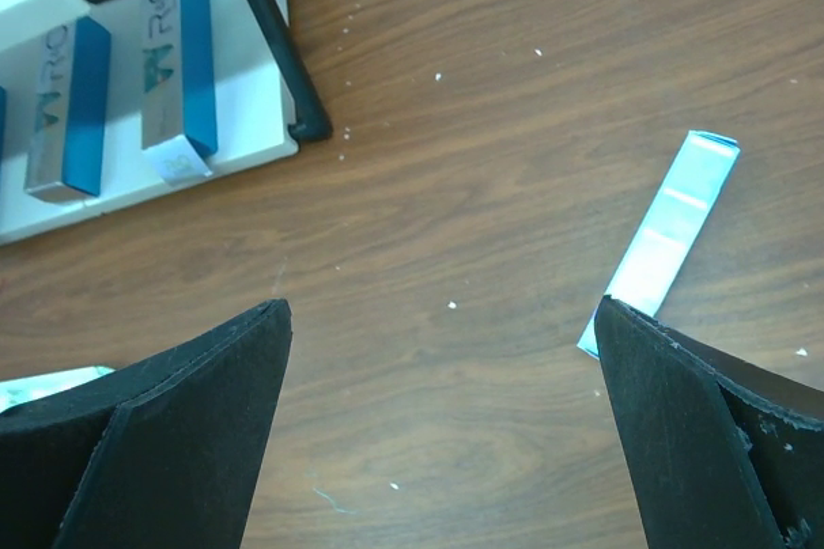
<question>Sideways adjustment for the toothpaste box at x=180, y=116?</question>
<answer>22.1 cm to the left</answer>
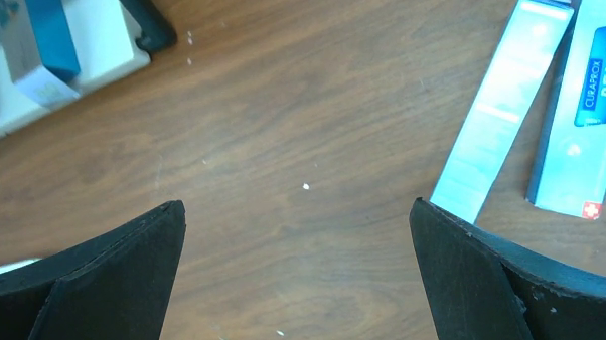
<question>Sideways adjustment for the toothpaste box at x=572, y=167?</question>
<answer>17.3 cm to the right</answer>
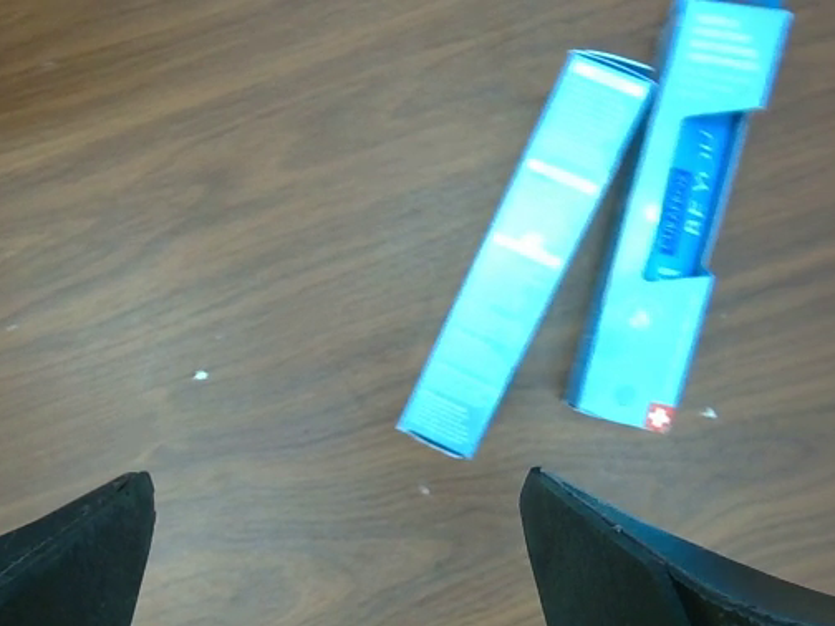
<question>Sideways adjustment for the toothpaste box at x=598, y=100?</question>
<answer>9.6 cm to the right</answer>
